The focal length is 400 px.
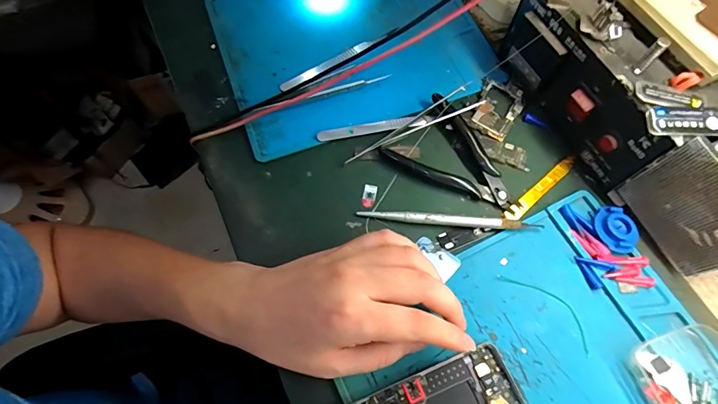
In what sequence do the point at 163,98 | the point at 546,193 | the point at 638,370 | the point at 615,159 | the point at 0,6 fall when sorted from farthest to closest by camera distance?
the point at 163,98 > the point at 0,6 > the point at 546,193 > the point at 615,159 > the point at 638,370

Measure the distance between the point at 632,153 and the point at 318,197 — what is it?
0.774 feet

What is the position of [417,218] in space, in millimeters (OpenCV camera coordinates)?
(46, 13, 313)

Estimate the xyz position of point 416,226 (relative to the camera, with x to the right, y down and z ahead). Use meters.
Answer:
(0.046, 0.019, 0.317)

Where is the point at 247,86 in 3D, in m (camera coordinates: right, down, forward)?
(-0.104, -0.108, 0.369)

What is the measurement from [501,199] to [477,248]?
0.046 m

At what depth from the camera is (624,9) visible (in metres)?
0.281

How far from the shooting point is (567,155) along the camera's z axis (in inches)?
13.34

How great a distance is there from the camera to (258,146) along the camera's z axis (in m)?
0.343

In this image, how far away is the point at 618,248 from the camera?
0.979ft

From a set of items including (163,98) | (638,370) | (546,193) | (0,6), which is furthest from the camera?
(163,98)

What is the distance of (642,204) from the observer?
0.996ft

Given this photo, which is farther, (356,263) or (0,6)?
(0,6)

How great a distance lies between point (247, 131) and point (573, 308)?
0.296 metres

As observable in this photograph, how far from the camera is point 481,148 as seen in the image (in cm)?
34.2

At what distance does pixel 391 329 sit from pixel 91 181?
1.176m

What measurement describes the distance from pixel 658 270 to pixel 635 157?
9.4 centimetres

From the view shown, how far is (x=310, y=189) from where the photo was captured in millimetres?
333

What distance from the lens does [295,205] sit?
32.6 centimetres

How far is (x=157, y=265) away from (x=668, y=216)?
1.254 feet

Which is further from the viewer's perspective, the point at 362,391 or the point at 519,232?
the point at 519,232

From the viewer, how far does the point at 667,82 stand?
0.266m

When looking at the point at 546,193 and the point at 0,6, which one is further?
the point at 0,6
